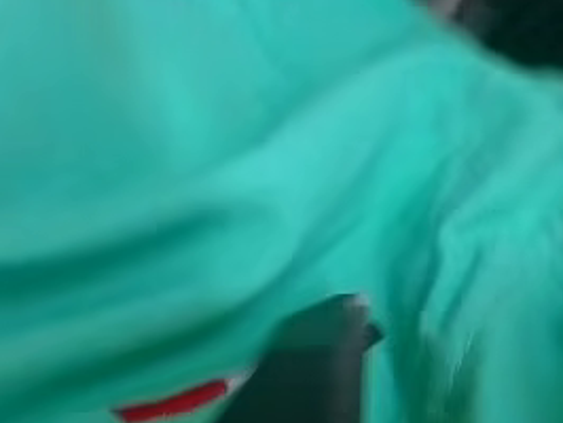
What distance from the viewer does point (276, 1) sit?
0.641ft

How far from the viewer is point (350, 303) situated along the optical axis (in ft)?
0.30

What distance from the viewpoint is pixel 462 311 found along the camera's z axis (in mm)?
117

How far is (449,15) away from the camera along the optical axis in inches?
12.46
